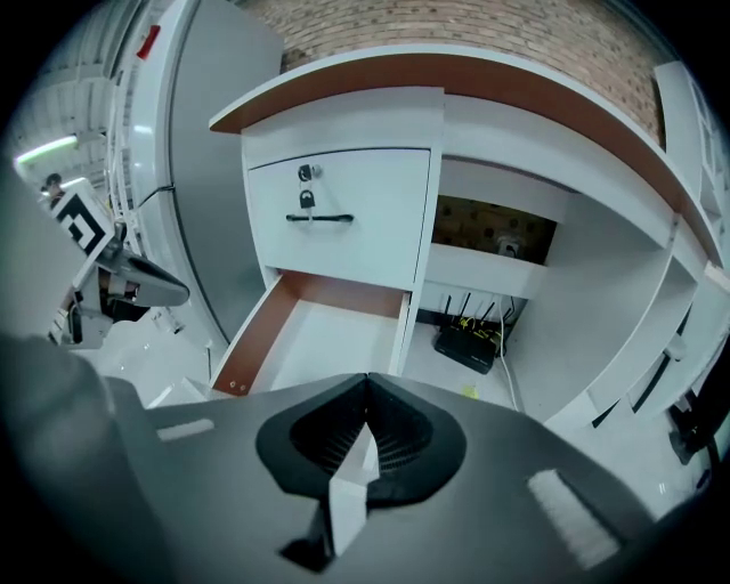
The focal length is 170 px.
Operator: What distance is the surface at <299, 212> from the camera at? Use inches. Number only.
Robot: 9.6
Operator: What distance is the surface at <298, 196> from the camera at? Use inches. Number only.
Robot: 9.1
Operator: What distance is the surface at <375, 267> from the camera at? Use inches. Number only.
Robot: 9.8
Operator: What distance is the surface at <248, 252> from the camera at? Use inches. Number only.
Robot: 24.6
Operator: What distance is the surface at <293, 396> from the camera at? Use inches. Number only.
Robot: 2.8
